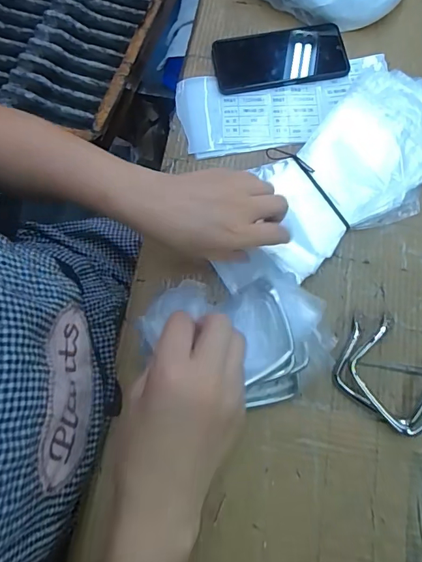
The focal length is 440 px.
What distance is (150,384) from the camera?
0.310 m

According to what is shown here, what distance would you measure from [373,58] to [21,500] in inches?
21.16

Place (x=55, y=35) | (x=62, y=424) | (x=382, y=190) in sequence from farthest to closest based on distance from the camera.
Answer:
(x=55, y=35) > (x=382, y=190) > (x=62, y=424)

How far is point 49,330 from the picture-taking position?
337 mm

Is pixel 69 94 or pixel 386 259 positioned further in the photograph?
pixel 69 94

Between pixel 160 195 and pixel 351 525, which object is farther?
pixel 351 525

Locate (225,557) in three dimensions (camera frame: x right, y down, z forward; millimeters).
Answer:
(16, 219, 452)

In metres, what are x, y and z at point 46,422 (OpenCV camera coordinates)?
(-0.102, 0.080, 0.321)

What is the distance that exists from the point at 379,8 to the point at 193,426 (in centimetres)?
49.5

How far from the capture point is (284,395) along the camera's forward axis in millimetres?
451

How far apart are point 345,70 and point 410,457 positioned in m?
0.412

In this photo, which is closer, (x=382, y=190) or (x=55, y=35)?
(x=382, y=190)

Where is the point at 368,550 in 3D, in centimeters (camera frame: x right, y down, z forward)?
(14.1, 21.9, 45.1)

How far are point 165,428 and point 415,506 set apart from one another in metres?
0.276

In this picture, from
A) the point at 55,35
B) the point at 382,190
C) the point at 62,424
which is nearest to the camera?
the point at 62,424

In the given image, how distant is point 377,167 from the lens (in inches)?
17.42

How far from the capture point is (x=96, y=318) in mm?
466

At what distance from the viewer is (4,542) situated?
28.6 cm

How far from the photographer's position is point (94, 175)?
14.48 inches

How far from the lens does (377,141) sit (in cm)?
44.4

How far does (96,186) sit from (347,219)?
257 mm

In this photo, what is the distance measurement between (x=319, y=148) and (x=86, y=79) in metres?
0.505

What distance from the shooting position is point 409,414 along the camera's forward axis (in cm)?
45.2
